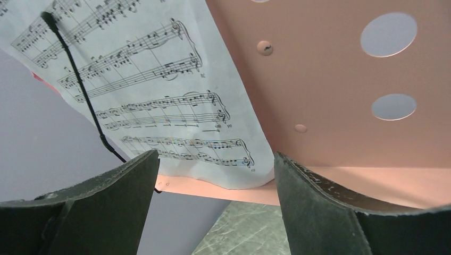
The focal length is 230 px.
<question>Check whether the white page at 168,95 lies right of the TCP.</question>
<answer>no</answer>
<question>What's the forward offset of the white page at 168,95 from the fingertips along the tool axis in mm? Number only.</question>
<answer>45</answer>
